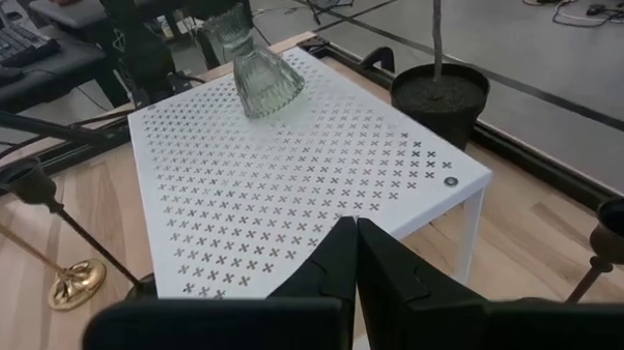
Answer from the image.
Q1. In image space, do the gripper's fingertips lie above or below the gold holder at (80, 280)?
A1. above

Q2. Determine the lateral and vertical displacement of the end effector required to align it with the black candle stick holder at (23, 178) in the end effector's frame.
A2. left by 23.3 cm, then down by 3.4 cm

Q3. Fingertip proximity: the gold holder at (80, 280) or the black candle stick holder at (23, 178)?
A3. black candle stick holder

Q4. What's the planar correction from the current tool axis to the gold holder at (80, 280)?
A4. left by 31.3 cm, then down by 21.1 cm

